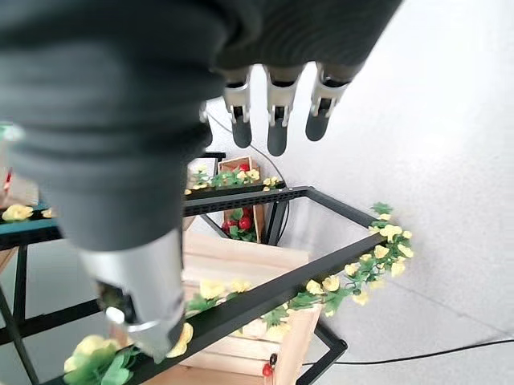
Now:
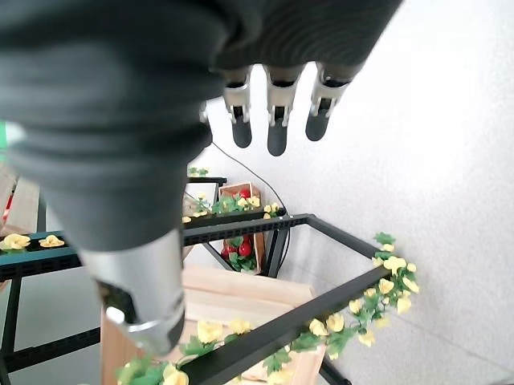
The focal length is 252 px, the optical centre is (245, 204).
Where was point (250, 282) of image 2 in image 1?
[249, 249]
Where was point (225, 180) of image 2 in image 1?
[224, 155]
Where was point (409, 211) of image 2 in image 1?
[407, 180]
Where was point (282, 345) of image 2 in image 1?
[280, 302]
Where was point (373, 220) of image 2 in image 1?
[371, 190]
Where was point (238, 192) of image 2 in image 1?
[237, 166]
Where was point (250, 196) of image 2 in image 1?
[249, 169]
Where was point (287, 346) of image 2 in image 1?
[285, 304]
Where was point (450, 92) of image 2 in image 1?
[454, 56]
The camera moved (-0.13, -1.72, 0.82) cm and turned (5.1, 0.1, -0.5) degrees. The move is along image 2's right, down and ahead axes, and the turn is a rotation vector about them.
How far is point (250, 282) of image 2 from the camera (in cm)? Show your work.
In image 1: (249, 249)
Lens distortion: small
Without the rotation = (249, 249) rotated by (-5.1, -0.1, 0.5) degrees = (248, 273)
Disparity in y = 273 - 282 = -9 px, too small to triangulate
Depth ≈ 51.8 cm
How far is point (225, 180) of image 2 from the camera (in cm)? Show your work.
In image 1: (224, 155)
Lens distortion: small
Without the rotation = (224, 155) rotated by (-5.1, -0.1, 0.5) degrees = (224, 178)
Disparity in y = 178 - 180 = -2 px, too small to triangulate
Depth ≈ 120.6 cm
